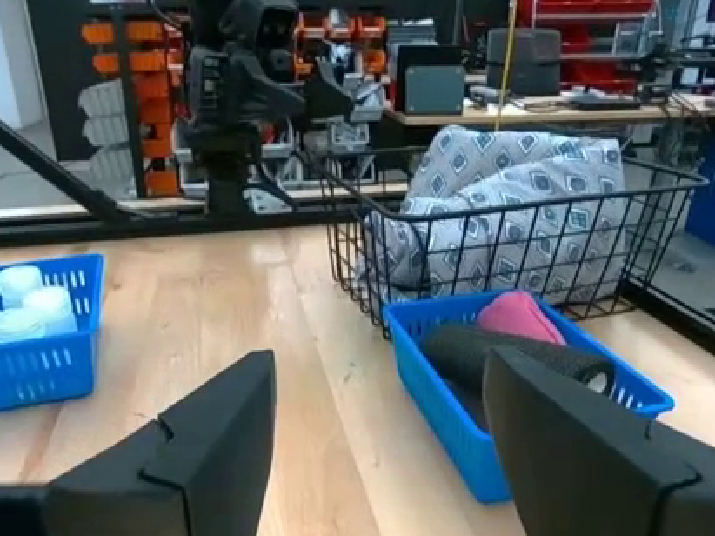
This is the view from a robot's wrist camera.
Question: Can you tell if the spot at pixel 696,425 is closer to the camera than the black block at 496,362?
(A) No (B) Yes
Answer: A

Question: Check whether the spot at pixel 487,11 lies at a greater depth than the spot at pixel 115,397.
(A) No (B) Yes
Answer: B

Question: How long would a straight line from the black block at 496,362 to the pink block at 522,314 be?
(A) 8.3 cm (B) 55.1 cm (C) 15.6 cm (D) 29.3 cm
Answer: D

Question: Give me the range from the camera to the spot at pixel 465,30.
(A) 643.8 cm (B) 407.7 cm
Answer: B

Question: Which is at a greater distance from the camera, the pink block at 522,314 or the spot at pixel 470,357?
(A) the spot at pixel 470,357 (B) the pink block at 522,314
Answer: B

